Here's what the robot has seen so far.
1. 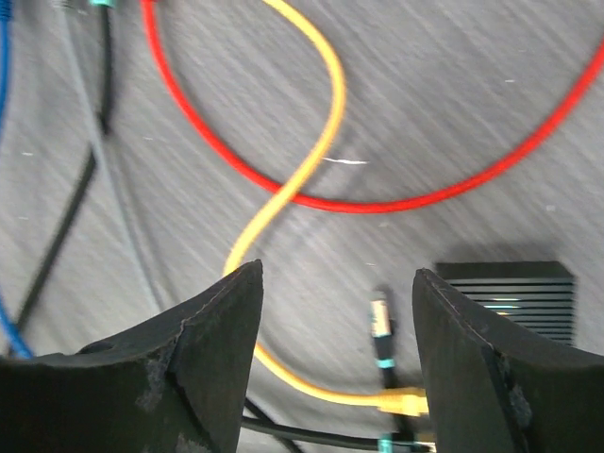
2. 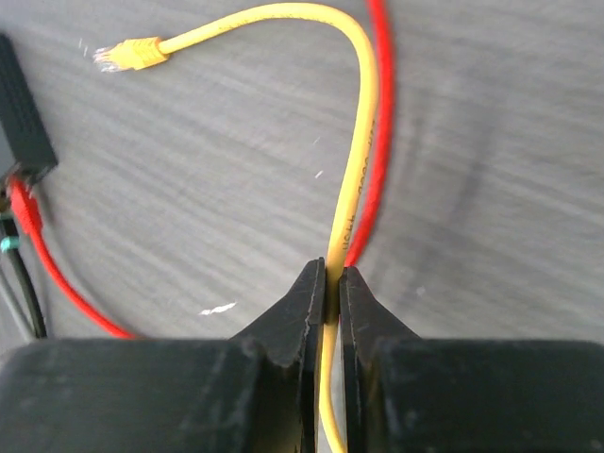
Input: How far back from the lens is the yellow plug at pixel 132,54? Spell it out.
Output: Twenty-three centimetres.
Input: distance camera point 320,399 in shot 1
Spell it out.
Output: Twenty-six centimetres.
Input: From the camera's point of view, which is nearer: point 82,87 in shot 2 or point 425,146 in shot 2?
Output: Point 425,146 in shot 2.
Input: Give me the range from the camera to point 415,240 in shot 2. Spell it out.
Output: Seventeen centimetres.
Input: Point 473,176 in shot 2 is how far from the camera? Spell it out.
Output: Sixteen centimetres.
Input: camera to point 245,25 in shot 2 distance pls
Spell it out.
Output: Twenty centimetres.
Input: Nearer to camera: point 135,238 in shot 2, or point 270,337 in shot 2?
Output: Point 270,337 in shot 2.
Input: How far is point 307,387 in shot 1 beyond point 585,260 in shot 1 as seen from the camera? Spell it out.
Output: Five centimetres.
